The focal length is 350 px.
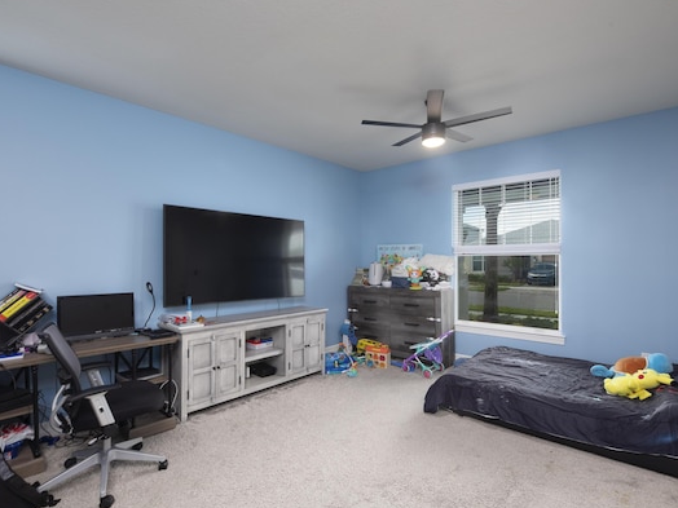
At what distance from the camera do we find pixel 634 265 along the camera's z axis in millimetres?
3270

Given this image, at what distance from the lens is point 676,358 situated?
3.05m

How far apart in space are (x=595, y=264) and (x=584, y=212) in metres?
0.55

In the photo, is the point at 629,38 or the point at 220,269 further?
the point at 220,269

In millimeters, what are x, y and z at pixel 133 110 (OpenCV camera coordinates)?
(-1807, -1271, 3287)

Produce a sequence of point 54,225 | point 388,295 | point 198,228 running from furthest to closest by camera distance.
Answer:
point 388,295 > point 198,228 > point 54,225

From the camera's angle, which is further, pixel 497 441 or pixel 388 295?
pixel 388 295

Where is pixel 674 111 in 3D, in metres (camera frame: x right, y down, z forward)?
(3.09, -1.31, 3.09)

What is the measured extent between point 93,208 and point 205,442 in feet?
6.85

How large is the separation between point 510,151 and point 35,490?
488 centimetres

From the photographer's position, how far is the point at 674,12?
75.2 inches

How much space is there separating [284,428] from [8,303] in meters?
2.14

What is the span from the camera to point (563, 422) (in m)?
2.39

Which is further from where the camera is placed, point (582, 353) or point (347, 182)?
point (347, 182)

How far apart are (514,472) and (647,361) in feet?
5.67

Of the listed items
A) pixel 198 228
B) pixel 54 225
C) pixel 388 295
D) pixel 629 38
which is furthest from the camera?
pixel 388 295

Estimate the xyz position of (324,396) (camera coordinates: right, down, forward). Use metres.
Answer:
(-0.14, 1.41, 3.47)

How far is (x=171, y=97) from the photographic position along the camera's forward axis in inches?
124

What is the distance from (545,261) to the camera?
389cm

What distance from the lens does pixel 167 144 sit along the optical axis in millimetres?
3487

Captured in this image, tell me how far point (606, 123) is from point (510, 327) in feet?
7.80

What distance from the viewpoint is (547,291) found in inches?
152

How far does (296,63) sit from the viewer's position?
2566 millimetres
